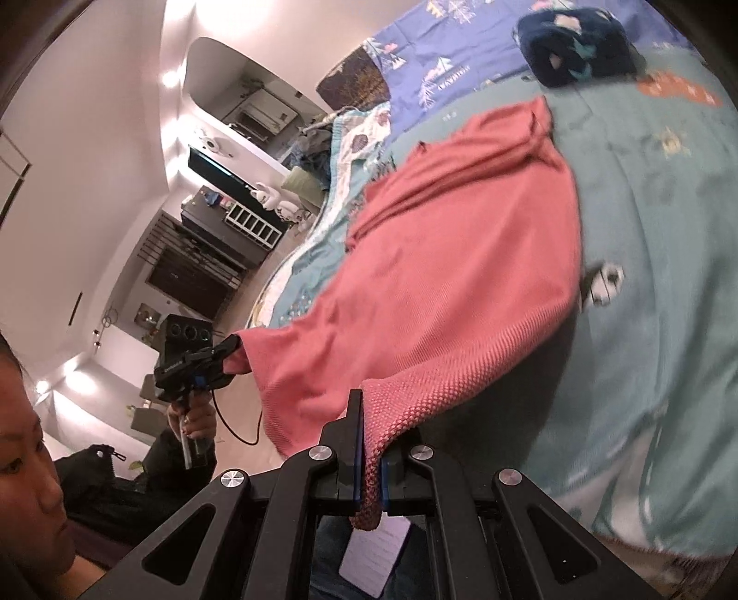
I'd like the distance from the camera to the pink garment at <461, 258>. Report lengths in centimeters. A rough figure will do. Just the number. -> 21
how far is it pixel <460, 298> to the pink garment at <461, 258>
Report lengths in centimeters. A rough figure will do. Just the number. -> 4
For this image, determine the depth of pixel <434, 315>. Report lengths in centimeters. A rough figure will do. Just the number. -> 19
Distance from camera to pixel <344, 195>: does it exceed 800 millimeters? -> Yes.
